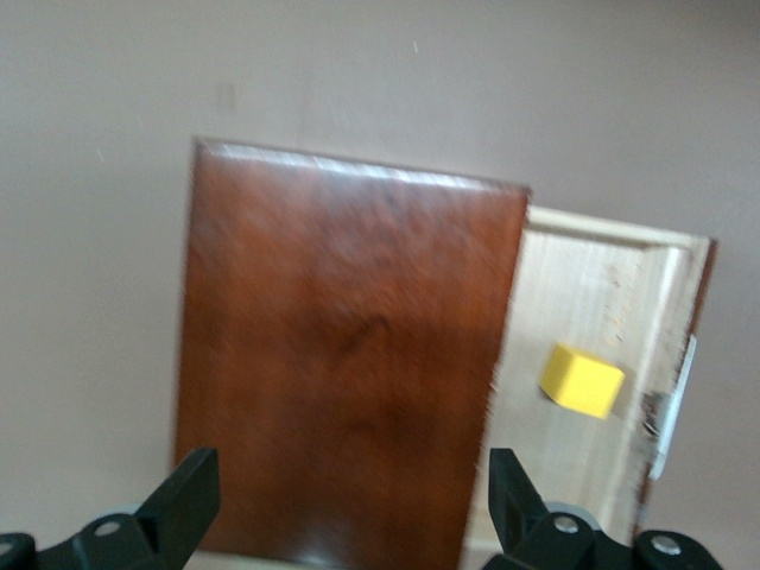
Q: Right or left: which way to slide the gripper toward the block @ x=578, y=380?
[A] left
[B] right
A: [B] right
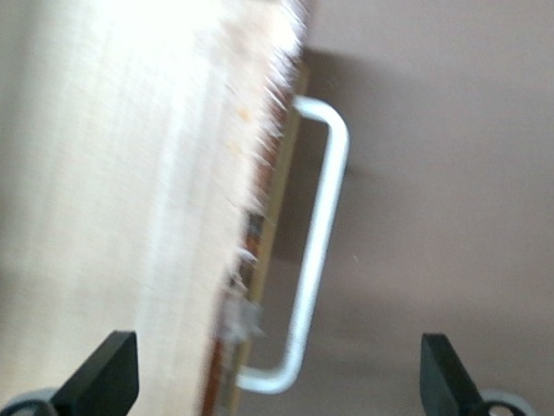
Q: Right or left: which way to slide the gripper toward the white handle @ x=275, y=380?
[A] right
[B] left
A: [B] left
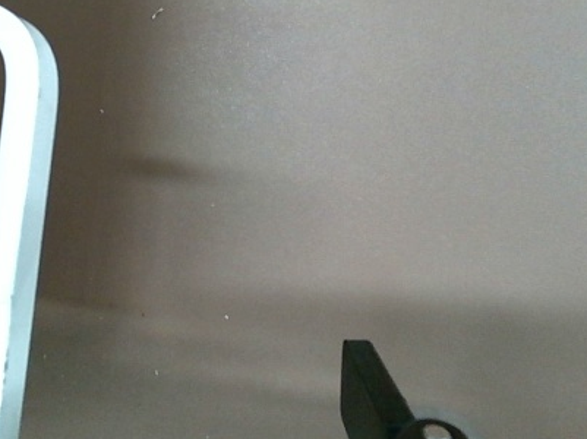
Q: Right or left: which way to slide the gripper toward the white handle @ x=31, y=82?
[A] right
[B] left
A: [B] left
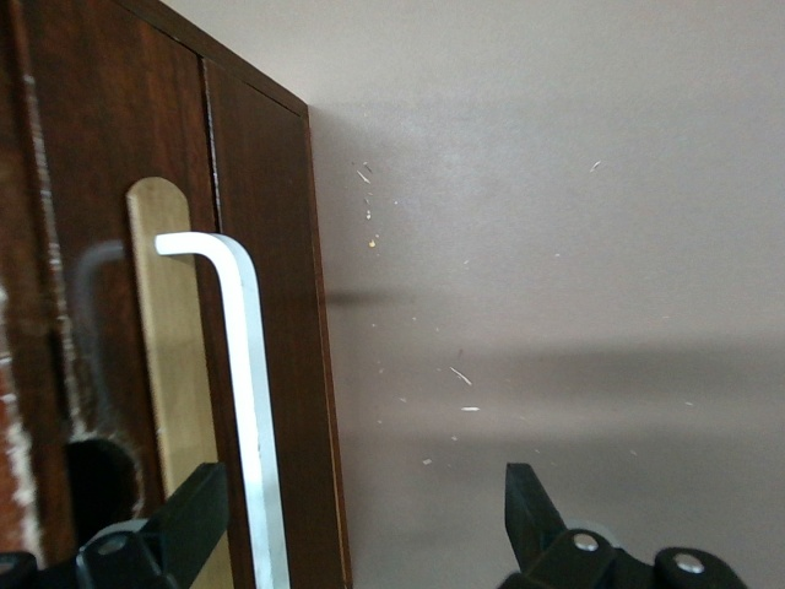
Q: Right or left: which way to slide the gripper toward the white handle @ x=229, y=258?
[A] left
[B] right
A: [A] left
